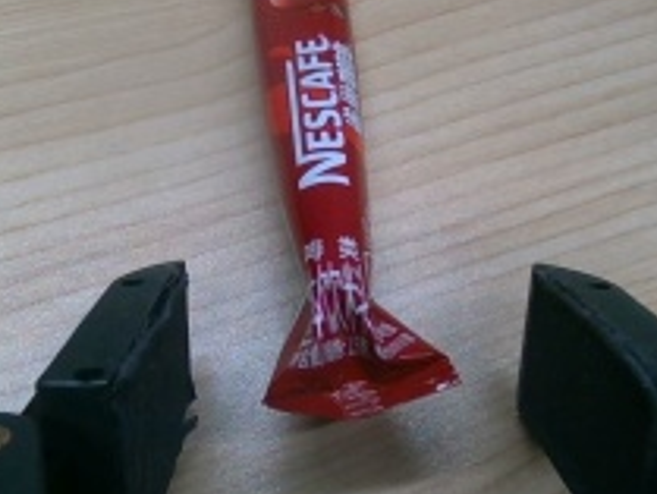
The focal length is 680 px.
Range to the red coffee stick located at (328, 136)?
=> 11.7 cm
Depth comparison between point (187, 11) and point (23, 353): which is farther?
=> point (187, 11)
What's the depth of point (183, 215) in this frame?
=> 12.6 cm
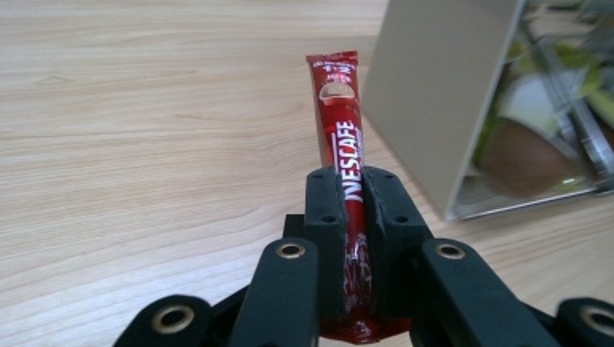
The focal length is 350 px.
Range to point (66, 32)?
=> 30.2 cm
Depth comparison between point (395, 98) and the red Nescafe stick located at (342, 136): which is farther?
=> point (395, 98)
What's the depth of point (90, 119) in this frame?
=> 23.5 cm
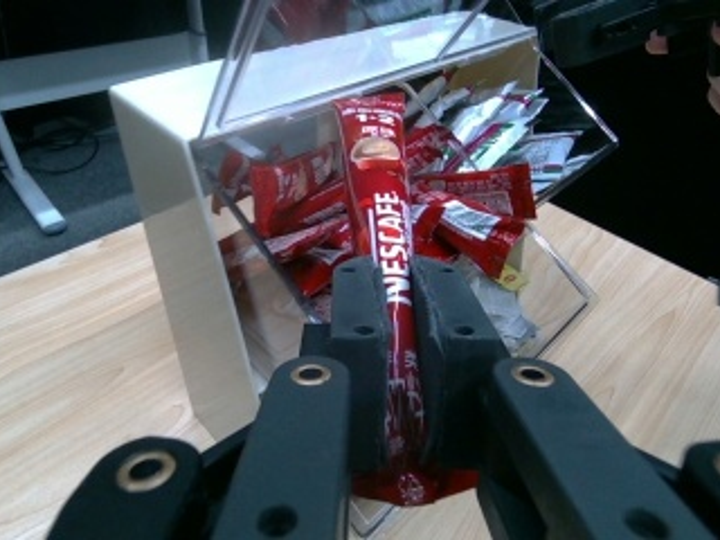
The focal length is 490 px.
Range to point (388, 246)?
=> 10.6 cm
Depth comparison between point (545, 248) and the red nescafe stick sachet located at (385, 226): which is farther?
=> point (545, 248)
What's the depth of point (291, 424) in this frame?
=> 6.0 cm
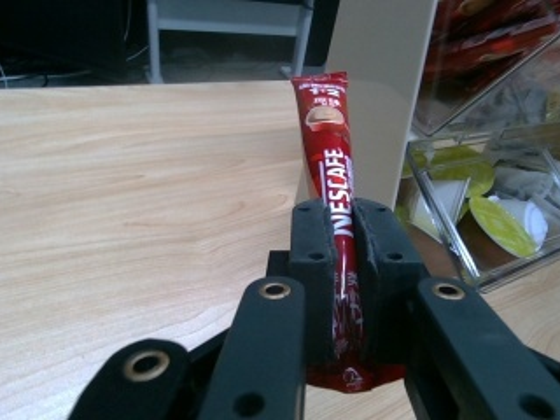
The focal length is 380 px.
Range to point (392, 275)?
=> 7.3 cm
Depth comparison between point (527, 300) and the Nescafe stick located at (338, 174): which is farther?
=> point (527, 300)
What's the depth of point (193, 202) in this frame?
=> 33.3 cm
